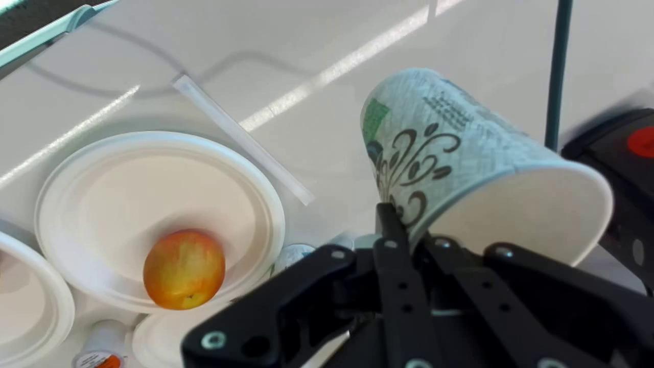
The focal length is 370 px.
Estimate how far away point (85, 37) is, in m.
0.281
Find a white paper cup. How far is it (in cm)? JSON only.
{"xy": [477, 187], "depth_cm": 12.0}
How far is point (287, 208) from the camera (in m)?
0.409
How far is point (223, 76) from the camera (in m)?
0.317
